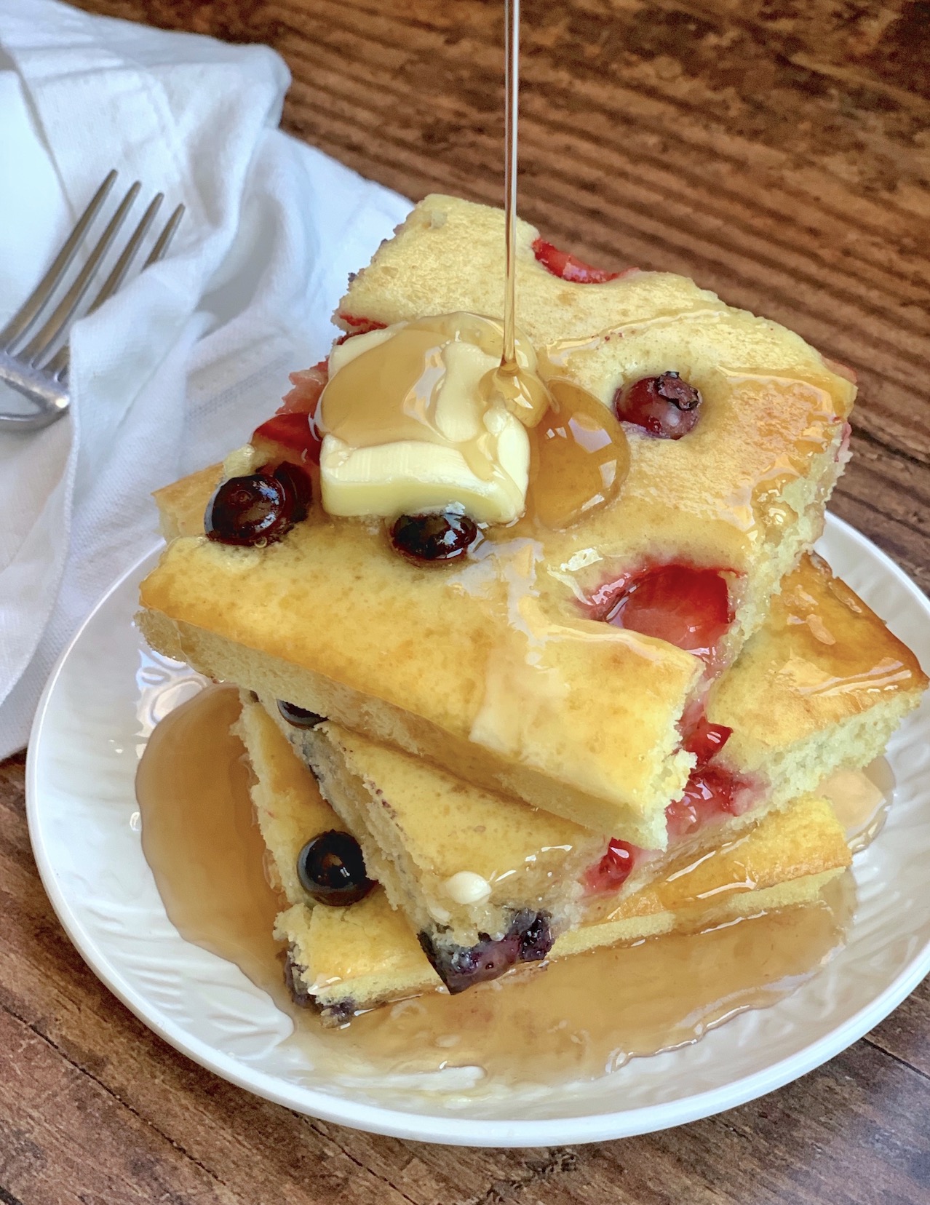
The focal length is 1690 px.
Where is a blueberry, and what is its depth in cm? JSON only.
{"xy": [334, 869], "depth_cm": 25.0}
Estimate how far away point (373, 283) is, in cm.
27.1
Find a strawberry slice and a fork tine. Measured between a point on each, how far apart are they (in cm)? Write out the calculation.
Strawberry slice: at (670, 606), depth ≈ 24.0 cm
Fork tine: at (77, 284), depth ≈ 32.6 cm
Difference in the image plane ≈ 12.1 cm
Depth difference = 32.6 - 24.0 = 8.6 cm
Distance = sqrt(difference in the image plane^2 + depth difference^2) = sqrt(12.1^2 + 8.6^2) = 14.8 cm
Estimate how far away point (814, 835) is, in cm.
26.0
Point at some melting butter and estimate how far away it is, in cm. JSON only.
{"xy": [429, 422], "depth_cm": 23.5}
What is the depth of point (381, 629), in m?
0.235
